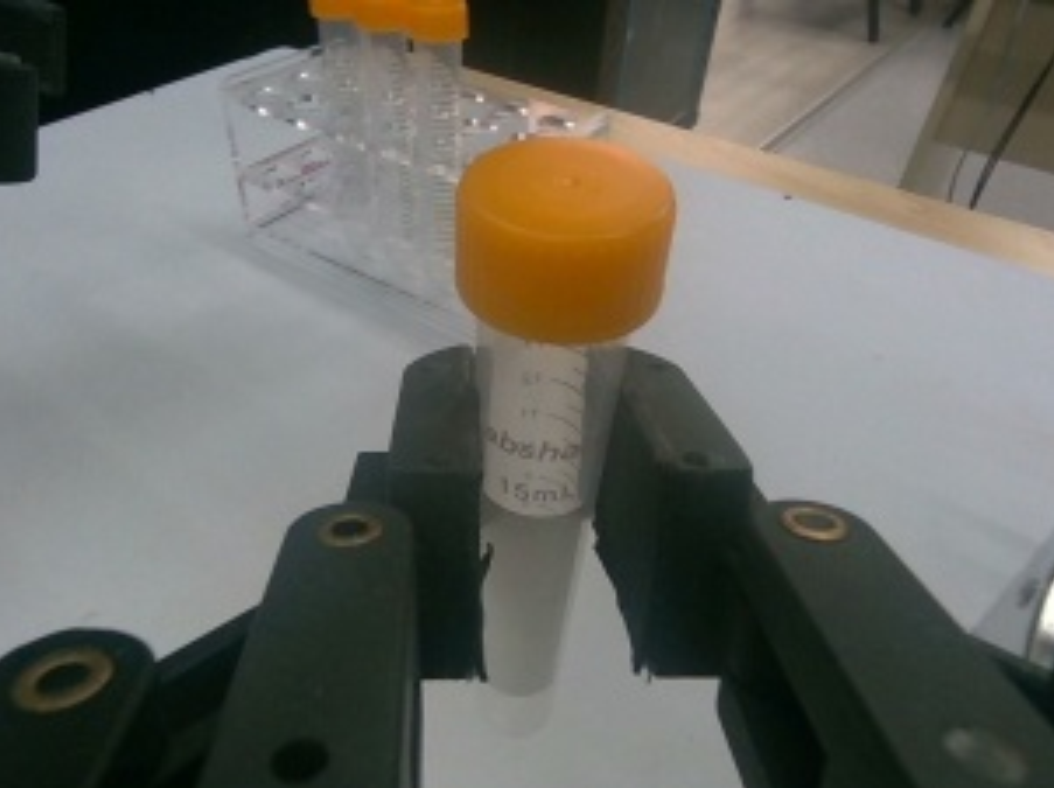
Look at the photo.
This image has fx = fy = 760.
How broad is the orange cap near x=562, y=197? Roughly is fine. Answer: 18 millimeters
How far from the camera would you say the orange cap near x=562, y=197 is? Roughly is fine. Answer: 62 millimeters
